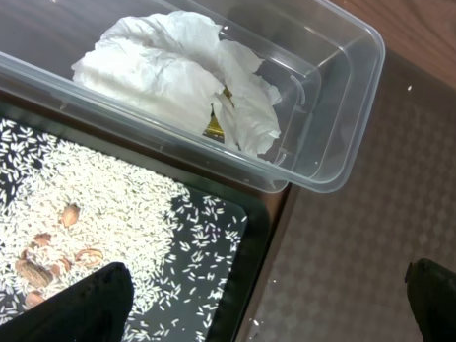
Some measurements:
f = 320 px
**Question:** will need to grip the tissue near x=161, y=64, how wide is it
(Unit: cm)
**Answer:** 13.6

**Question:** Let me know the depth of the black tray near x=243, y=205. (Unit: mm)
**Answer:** 299

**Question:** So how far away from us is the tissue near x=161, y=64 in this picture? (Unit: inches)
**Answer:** 8.7

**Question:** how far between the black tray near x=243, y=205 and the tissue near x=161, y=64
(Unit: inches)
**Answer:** 5.6

